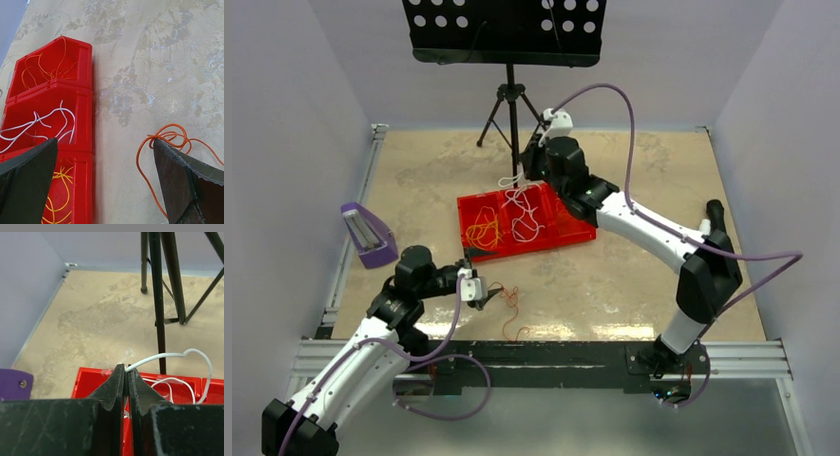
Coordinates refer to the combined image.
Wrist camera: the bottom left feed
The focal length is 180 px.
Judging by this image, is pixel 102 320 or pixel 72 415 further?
pixel 102 320

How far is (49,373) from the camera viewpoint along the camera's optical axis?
52.9 centimetres

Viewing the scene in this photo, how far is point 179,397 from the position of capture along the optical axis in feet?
1.17

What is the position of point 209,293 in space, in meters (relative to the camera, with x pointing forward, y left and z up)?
(0.322, -0.178, 0.093)

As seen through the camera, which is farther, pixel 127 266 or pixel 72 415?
pixel 127 266

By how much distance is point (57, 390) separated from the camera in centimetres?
49.2

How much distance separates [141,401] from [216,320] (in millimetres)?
393

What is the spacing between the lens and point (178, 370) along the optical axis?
381mm

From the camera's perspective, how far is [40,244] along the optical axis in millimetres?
652

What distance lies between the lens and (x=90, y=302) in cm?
57.9

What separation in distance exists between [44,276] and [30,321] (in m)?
0.17

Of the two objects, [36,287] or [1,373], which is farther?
[36,287]

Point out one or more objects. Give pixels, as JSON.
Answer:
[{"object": "white cable", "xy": [180, 354]}]

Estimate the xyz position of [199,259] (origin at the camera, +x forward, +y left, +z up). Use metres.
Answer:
(0.449, -0.224, 0.216)

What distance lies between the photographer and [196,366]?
0.37 meters

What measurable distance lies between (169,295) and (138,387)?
427mm

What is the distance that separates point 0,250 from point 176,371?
591 millimetres

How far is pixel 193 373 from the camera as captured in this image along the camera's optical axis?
36.6 cm
